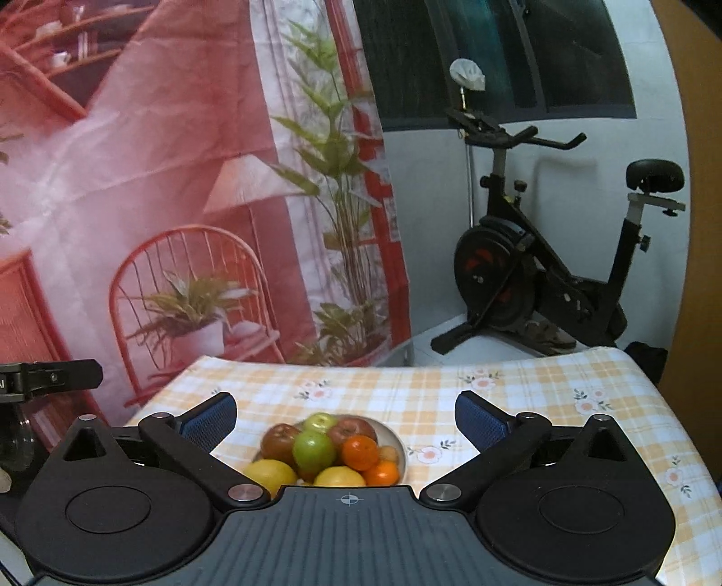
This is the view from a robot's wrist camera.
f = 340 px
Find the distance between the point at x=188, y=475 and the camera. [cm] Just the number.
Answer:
6.1
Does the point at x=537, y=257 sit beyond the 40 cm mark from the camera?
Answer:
yes
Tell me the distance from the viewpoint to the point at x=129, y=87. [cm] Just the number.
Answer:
51.7
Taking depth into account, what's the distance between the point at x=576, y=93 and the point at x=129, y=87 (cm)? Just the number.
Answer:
160.6
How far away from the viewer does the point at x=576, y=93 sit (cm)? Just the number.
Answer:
94.7
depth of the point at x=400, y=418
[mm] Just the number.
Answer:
461
